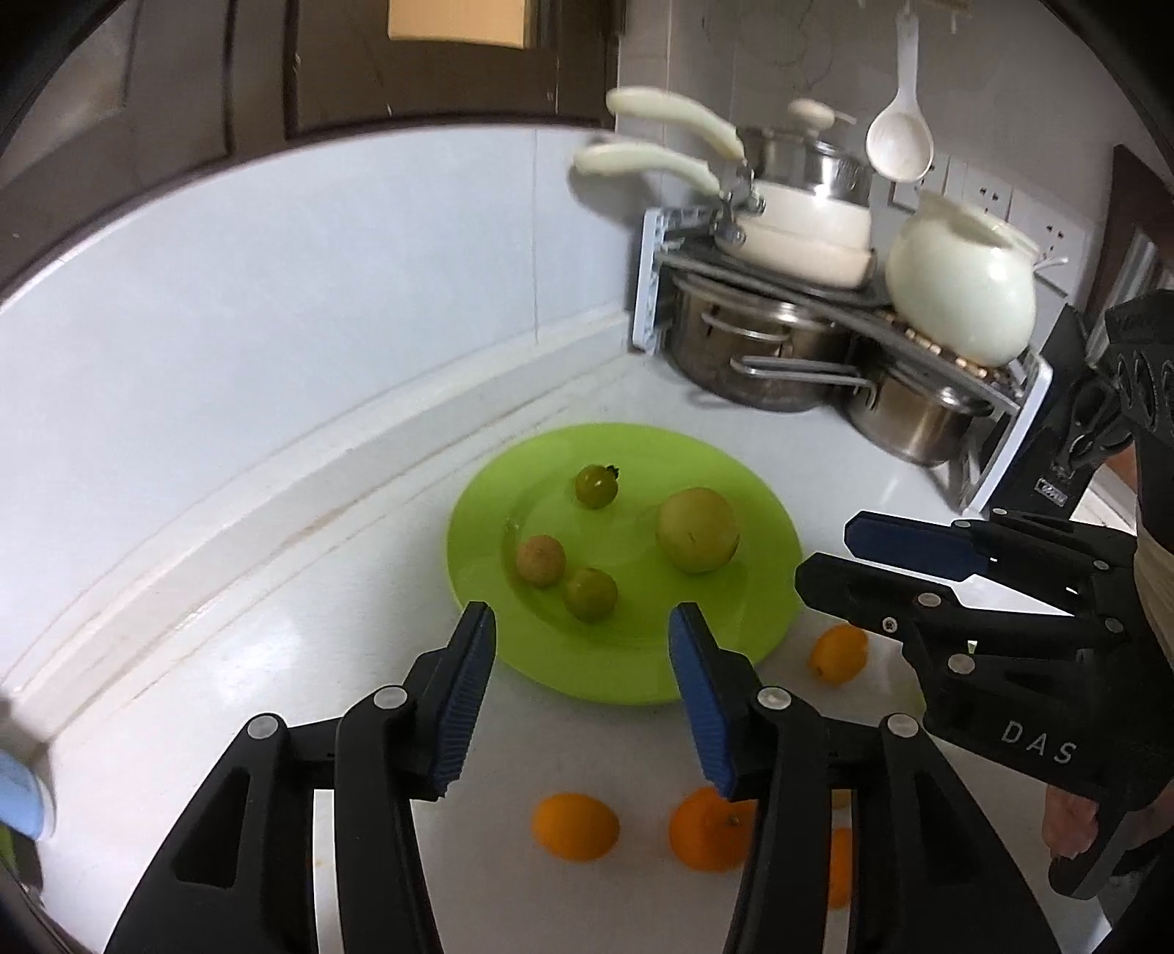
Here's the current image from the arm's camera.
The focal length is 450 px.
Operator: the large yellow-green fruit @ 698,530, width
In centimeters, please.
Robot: 4.8
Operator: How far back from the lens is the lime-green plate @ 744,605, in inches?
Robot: 9.6
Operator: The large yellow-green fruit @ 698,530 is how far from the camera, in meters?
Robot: 0.242
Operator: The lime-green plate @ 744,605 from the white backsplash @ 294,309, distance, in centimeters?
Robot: 32.4
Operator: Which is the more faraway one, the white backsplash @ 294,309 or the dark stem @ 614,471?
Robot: dark stem
